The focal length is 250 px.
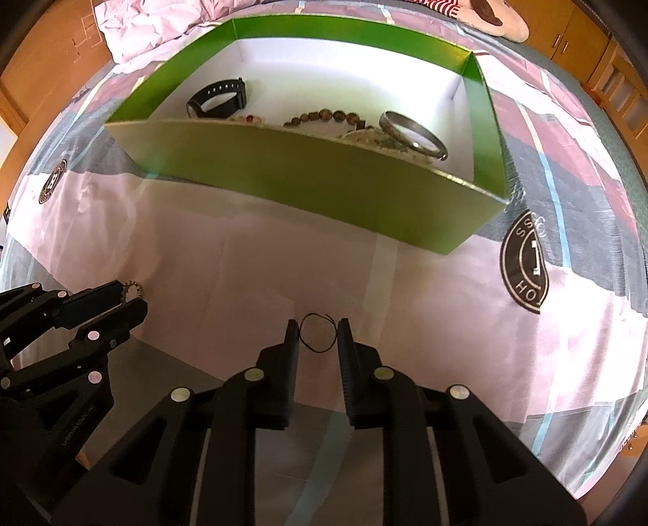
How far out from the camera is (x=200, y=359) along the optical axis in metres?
0.13

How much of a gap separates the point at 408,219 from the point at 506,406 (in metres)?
0.14

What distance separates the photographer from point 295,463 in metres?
0.11

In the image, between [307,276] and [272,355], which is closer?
[272,355]

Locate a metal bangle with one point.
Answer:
(412,134)

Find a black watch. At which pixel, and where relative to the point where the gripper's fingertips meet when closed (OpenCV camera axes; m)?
(218, 99), offset (-0.108, -0.211, 0.076)

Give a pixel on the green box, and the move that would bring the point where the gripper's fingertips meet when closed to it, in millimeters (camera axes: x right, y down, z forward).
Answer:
(307, 173), offset (-8, -83, -7)

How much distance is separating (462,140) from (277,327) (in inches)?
7.72

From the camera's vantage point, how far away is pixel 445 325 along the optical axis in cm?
13.8

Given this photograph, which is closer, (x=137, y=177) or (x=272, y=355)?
(x=272, y=355)

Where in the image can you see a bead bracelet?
(324,116)

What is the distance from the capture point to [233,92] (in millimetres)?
206

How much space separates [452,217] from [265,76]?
251 mm

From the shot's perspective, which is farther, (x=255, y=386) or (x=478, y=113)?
(x=478, y=113)

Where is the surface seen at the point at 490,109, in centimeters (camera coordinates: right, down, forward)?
(10.8, -9.8, 10.8)

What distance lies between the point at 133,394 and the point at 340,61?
1.192 ft

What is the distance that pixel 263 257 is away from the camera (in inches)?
6.02

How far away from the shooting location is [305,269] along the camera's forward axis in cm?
15.0

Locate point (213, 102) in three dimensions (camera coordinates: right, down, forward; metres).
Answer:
(-0.112, -0.170, 0.204)

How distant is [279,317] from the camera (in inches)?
5.59

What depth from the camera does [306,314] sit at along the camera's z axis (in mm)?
142
